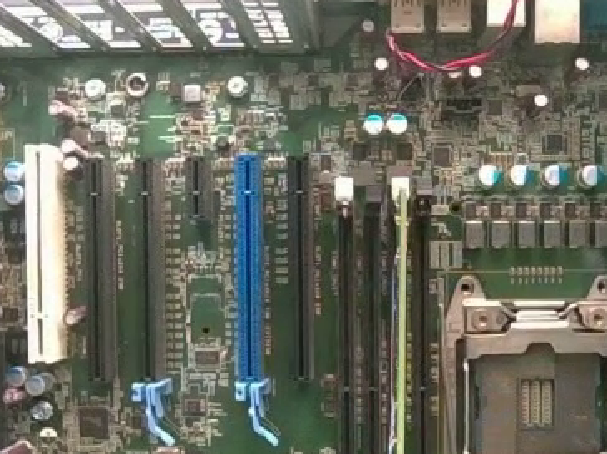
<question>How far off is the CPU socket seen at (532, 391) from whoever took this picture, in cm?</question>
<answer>About 25.9 centimetres from the camera.</answer>
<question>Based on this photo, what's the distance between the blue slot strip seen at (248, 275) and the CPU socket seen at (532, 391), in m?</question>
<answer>0.126 metres or so.</answer>
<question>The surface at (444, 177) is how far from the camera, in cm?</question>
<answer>It's 26.9 centimetres away.</answer>
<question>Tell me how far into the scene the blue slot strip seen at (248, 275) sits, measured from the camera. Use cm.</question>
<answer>Somewhere near 26.9 centimetres.</answer>
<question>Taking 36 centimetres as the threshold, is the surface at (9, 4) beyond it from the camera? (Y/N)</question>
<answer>N</answer>
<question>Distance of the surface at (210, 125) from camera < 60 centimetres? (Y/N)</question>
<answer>Y</answer>
